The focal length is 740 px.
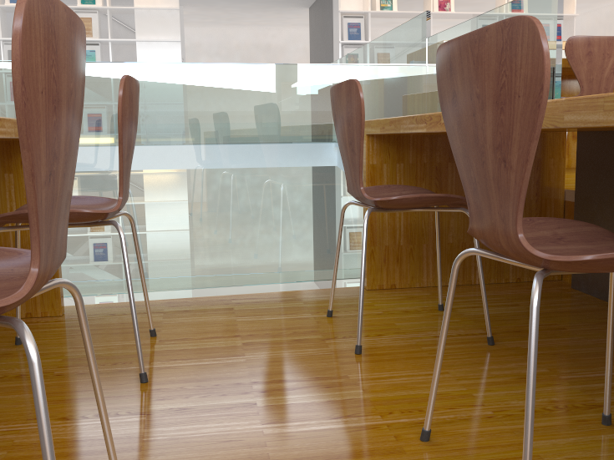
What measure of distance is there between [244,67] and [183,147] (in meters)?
0.34

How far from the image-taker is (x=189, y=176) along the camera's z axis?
2536 millimetres

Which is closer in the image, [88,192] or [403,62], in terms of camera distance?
[88,192]

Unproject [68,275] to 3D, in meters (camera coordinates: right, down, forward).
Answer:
(-0.79, 0.15, 2.48)

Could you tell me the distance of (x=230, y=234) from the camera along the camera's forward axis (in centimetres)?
259

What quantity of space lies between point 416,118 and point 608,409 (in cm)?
94

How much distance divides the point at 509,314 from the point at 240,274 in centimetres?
94

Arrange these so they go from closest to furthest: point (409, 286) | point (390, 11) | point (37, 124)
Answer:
1. point (37, 124)
2. point (409, 286)
3. point (390, 11)

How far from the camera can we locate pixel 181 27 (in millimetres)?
10220

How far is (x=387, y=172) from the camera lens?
8.62 feet

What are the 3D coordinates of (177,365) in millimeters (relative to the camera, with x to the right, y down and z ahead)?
(-319, 333, 1824)

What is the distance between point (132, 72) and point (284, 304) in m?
0.91

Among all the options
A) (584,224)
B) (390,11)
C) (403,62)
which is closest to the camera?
(584,224)

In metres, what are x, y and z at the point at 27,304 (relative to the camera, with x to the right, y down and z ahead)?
(-0.88, 0.23, 2.34)

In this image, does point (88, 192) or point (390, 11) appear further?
point (390, 11)

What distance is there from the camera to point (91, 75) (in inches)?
95.6

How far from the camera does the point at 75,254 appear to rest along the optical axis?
248cm

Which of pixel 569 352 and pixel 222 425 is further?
pixel 569 352

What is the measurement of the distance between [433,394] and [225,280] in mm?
1405

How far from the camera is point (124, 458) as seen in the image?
4.23ft

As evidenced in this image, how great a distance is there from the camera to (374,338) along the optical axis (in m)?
2.03

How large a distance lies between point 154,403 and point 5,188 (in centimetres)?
107

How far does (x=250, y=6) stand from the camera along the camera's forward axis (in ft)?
33.7
